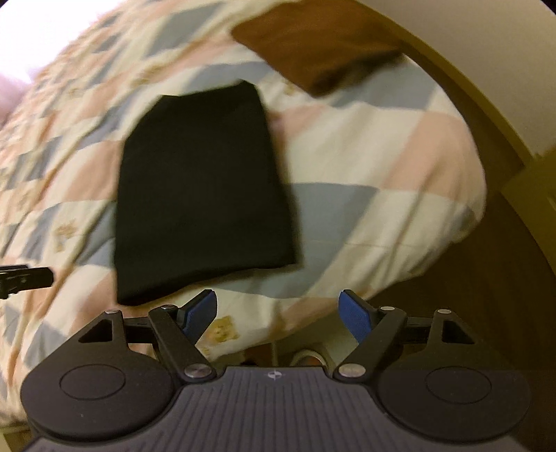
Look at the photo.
In camera coordinates, the spot at pixel [237, 258] has a depth of 24.2 cm.
Measured from the camera, the spot at pixel [82, 122] is 44.4 cm away.
The spot at pixel [184, 354] sits 6.2 cm from the camera.
The distance from the camera to the spot at pixel [145, 172] comes out to 29.7 cm.
The actual distance between the spot at pixel [237, 258] and the spot at pixel [184, 354] is close to 18.0 cm.
The distance from the camera to the spot at pixel [209, 116] comes out to 28.1 cm.
